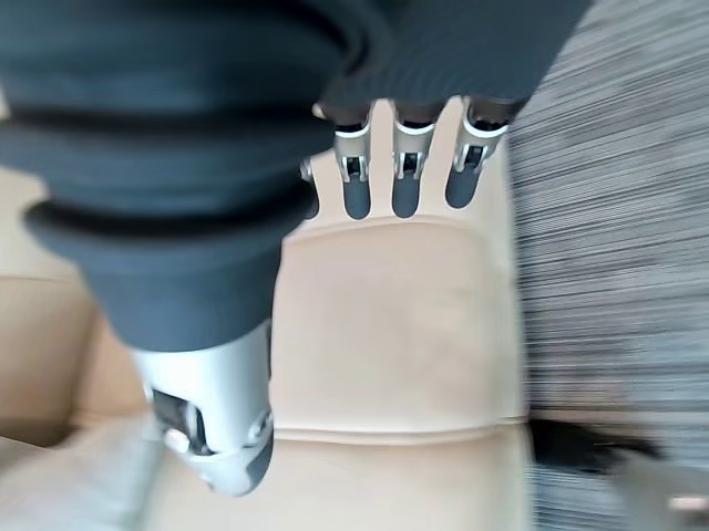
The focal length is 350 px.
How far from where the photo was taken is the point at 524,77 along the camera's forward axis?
0.072 metres

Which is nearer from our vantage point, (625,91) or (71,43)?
(71,43)

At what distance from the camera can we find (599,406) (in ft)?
1.707

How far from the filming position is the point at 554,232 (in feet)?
1.970

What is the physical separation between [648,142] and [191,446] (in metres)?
0.752

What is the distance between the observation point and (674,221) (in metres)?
0.519

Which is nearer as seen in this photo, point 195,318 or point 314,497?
point 195,318

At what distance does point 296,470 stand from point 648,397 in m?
0.505

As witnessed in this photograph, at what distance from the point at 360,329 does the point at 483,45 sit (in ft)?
0.891

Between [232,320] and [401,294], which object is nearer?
[232,320]

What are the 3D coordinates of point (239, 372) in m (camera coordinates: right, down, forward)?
(-0.022, 0.020, 0.077)

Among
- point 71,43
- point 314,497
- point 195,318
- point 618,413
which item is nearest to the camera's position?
point 71,43

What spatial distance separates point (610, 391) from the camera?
0.517 meters

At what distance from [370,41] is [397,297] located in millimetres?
268

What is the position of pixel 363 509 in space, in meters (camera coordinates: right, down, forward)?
(0.020, 0.181, 0.281)

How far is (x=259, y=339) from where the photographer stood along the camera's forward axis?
77mm

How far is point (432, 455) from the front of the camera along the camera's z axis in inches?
10.86

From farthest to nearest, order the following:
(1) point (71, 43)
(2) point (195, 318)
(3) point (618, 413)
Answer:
(3) point (618, 413) > (2) point (195, 318) > (1) point (71, 43)

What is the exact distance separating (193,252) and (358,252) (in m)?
0.292

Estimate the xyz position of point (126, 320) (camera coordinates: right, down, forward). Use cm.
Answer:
(-3.8, 0.7, 6.4)

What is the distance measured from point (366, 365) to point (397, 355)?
2.9 centimetres

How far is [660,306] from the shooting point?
508 mm

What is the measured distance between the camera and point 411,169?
0.523ft
